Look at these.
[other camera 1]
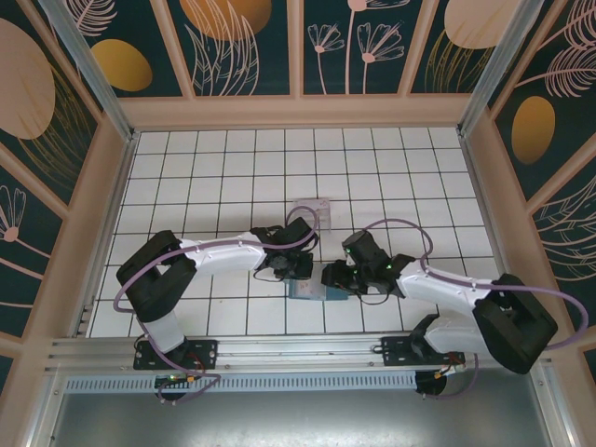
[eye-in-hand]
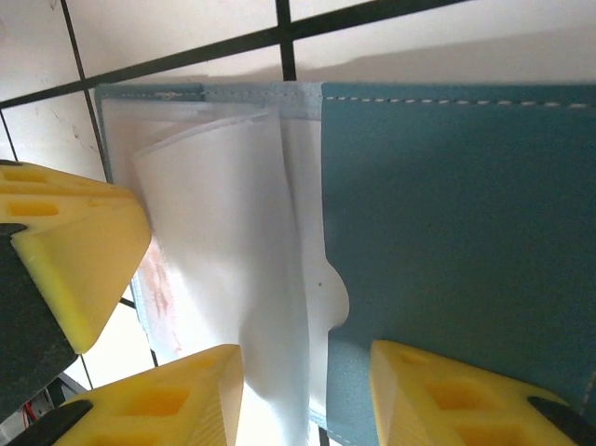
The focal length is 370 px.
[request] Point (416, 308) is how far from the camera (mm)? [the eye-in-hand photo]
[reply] around 84 millimeters
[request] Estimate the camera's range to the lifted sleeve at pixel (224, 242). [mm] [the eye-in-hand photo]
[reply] around 104 millimeters
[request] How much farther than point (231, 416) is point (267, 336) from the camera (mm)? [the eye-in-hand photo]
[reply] around 26 millimeters
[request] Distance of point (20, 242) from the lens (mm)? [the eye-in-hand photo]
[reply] around 72 millimeters
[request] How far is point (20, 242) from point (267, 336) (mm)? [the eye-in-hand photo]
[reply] around 65 millimeters
